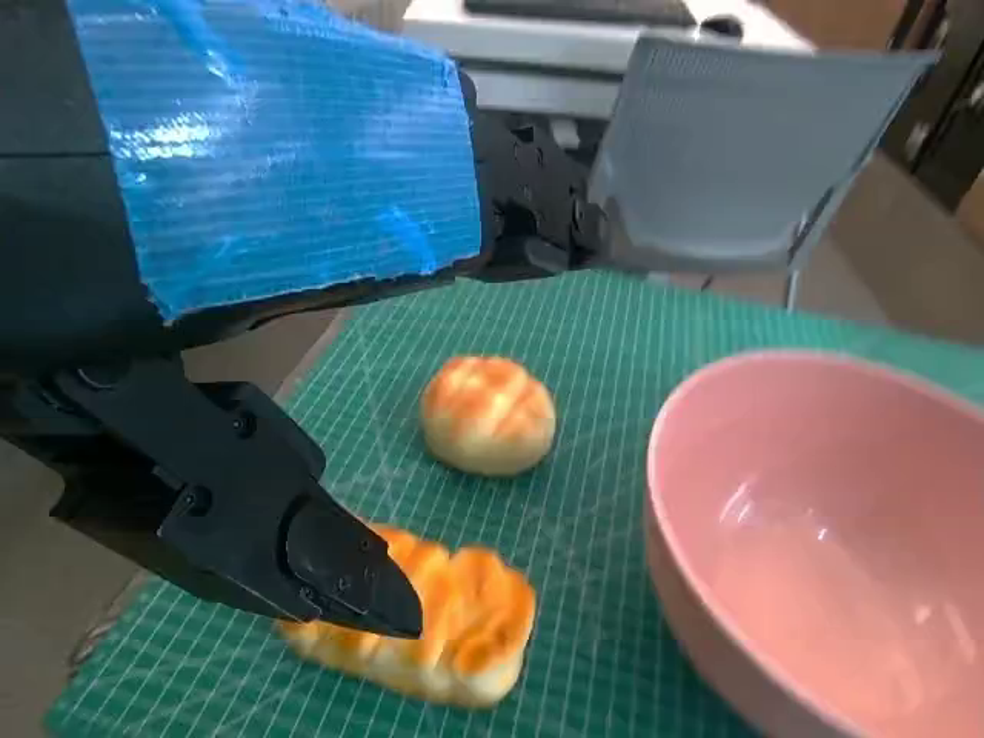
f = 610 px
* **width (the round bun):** 7.7 centimetres.
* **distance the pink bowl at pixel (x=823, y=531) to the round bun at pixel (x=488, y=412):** 19.0 centimetres.
